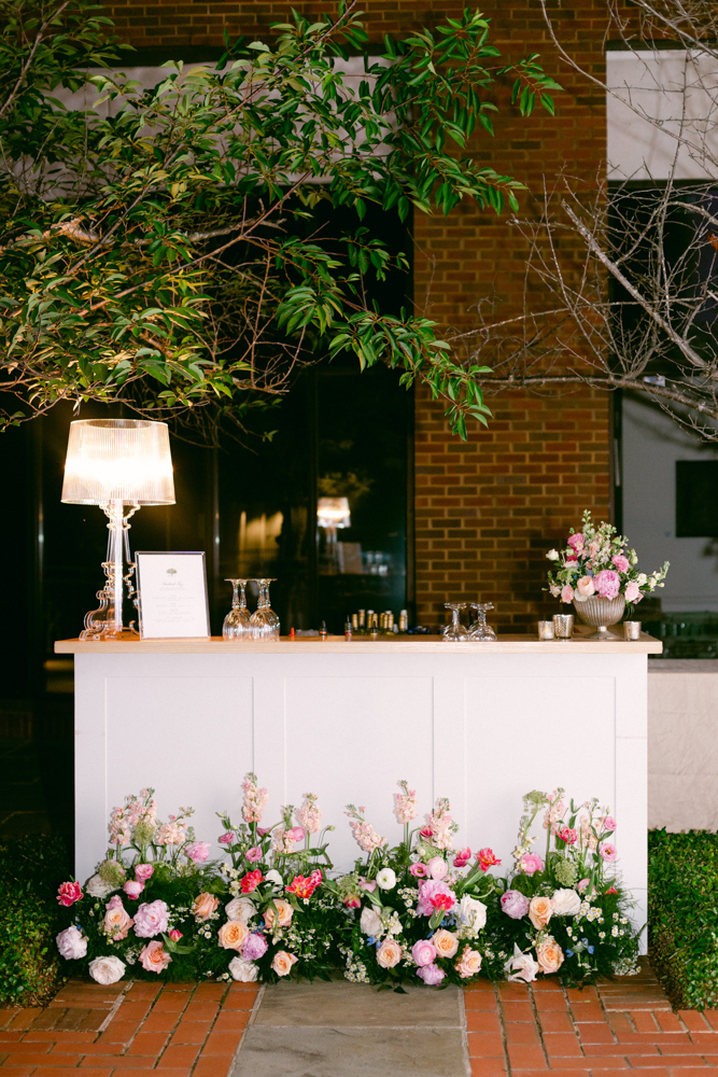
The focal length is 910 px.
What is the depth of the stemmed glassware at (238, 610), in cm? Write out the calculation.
Endpoints: (236, 578), (236, 639)
Physical span ≈ 25.2 cm
Apparent span = 639 - 578 = 61 px
Distance = focal length × physical span / apparent span = 910 × 25.2 / 61 = 375.9 cm
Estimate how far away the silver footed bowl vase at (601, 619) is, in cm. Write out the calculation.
Endpoints: (573, 603), (625, 603)
Physical span ≈ 21.6 cm
Apparent span = 625 - 573 = 52 px
Distance = focal length × physical span / apparent span = 910 × 21.6 / 52 = 378.0 cm
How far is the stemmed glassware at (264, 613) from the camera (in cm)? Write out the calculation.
Endpoints: (265, 578), (264, 640)
Physical span ≈ 25.5 cm
Apparent span = √((265 - 264)² + (640 - 578)²) = 62 px
Distance = focal length × physical span / apparent span = 910 × 25.5 / 62 = 374.3 cm
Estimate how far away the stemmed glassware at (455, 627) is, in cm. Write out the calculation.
Endpoints: (455, 602), (455, 641)
Physical span ≈ 16.0 cm
Apparent span = 641 - 602 = 39 px
Distance = focal length × physical span / apparent span = 910 × 16.0 / 39 = 373.3 cm
